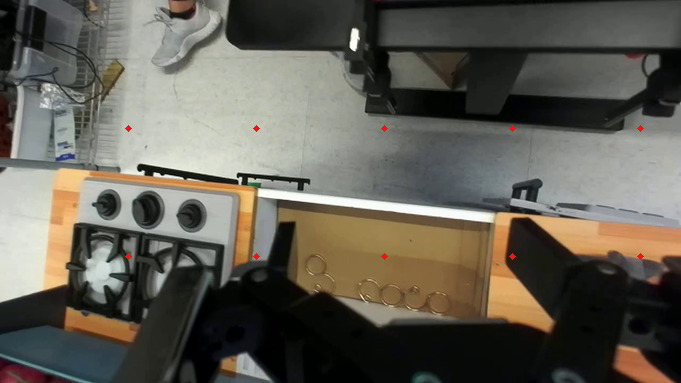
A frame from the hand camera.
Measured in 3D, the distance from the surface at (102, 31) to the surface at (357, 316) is 173.3 centimetres.
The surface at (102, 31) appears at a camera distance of 144.3 centimetres.
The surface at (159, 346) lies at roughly 8.6 centimetres from the camera.
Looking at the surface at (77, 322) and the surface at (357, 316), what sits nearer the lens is the surface at (357, 316).
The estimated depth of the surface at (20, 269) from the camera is 157.9 centimetres.
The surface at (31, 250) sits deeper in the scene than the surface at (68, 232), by 87.4 centimetres.
